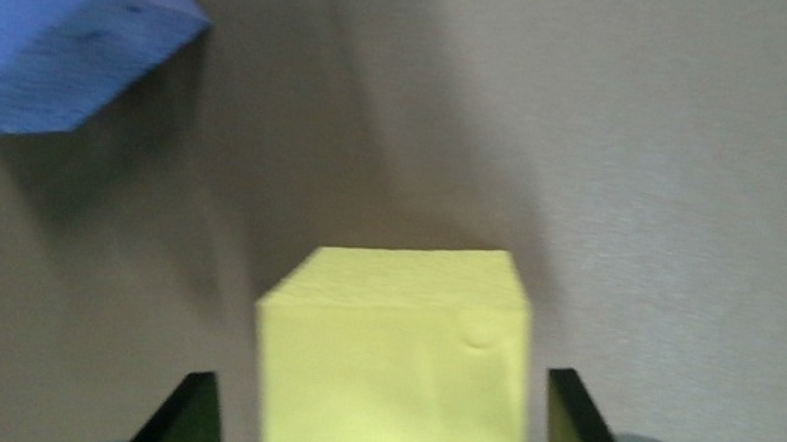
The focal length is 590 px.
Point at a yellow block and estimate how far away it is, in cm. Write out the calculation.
Location: (394, 355)
Edges: (261, 387), (525, 387)
Apparent span = 525 - 261 = 264 px
True span ~ 5.5 cm
Distance from the camera = focal length * true span / apparent span = 590 * 5.5 / 264 = 12.3 cm
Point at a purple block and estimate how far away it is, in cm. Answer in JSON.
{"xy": [62, 3], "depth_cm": 12.5}
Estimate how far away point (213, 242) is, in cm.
18.7
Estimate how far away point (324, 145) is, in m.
0.18
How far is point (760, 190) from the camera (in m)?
0.17
